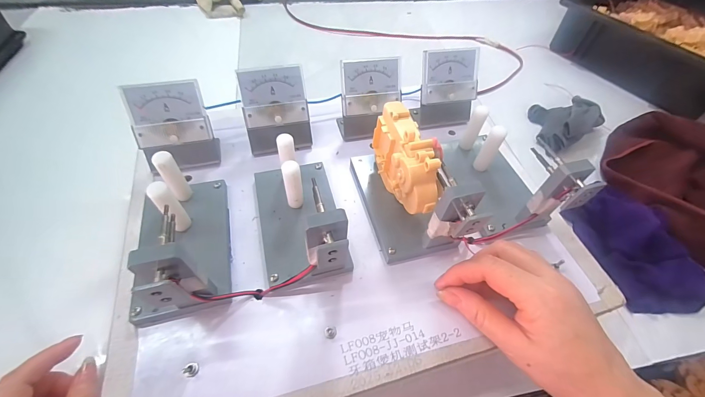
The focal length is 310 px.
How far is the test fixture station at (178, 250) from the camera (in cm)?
23.4
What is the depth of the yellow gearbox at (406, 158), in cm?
26.0
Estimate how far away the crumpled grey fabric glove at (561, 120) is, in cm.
47.9
